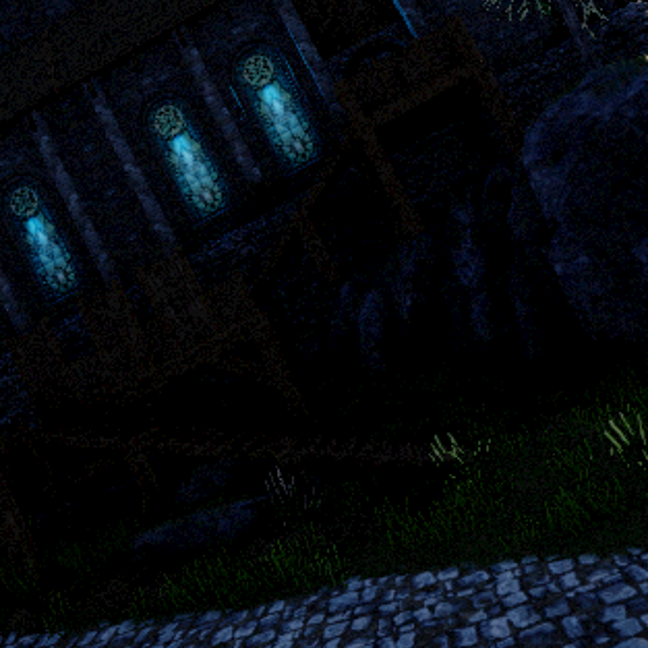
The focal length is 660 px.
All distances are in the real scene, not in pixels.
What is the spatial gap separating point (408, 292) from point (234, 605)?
871 cm

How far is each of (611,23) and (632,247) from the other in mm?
7514

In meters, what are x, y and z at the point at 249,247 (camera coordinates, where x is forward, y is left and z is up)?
(18.28, 2.08, 2.14)

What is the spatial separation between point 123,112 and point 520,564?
16.6 meters

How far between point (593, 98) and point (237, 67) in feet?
33.5

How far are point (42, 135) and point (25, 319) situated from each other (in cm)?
539

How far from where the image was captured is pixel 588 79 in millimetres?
13609

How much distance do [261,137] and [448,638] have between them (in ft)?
49.0

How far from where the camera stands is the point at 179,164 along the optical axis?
757 inches

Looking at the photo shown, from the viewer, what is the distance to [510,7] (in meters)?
16.5

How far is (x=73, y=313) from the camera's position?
19.5 meters

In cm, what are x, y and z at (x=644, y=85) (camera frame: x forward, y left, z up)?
(1282, -624, 465)

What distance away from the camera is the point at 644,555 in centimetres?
745

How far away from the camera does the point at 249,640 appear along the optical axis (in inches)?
341

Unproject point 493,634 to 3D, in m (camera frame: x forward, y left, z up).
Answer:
(6.97, -1.75, -3.20)

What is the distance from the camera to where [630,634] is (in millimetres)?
6209

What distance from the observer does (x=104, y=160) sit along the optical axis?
19.4 meters

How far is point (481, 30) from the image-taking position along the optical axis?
18324 mm
